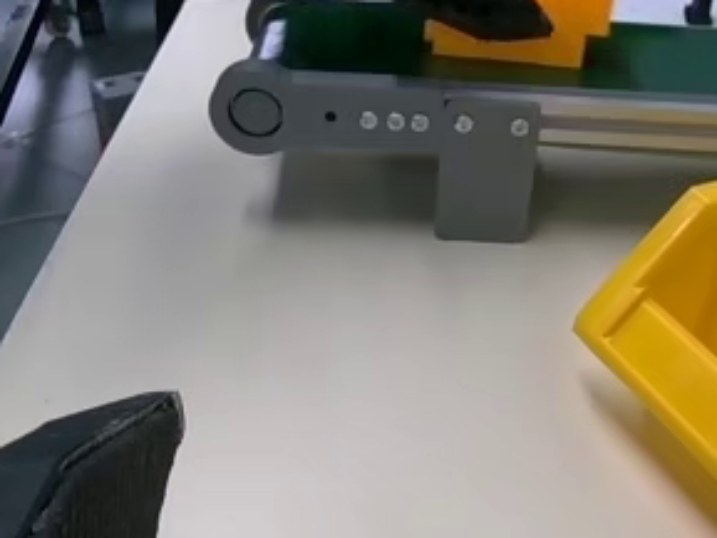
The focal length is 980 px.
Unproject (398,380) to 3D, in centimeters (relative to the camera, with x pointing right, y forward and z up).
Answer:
(1.5, 35.3, -4.1)

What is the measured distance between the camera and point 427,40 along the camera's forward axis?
1.415ft

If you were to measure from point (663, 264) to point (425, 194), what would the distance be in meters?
0.16

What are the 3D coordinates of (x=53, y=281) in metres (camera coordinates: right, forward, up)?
(-0.122, 0.402, -0.005)

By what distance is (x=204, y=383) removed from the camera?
35.2 centimetres

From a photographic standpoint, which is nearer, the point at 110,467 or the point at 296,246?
the point at 110,467

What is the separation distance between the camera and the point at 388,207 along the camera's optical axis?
45.1cm

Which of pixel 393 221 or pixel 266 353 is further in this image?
pixel 393 221

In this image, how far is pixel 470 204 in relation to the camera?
421mm

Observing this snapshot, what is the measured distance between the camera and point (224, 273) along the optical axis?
40.6 centimetres

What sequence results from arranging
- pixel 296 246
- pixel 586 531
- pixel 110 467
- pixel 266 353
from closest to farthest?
1. pixel 110 467
2. pixel 586 531
3. pixel 266 353
4. pixel 296 246

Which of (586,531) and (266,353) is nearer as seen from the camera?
(586,531)

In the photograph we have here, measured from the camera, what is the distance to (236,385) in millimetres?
351

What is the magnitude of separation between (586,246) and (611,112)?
61 millimetres

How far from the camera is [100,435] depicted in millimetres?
85

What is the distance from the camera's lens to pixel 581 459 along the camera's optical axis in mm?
319

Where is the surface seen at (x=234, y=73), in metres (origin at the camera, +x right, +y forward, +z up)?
(-0.049, 0.398, 0.077)

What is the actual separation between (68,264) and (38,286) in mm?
18

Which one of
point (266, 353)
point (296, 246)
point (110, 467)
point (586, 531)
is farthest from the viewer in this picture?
point (296, 246)

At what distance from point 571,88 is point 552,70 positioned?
0.02 meters

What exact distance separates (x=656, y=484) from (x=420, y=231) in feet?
0.55

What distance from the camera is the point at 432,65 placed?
413mm

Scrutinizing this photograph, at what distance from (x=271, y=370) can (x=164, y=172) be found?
154mm
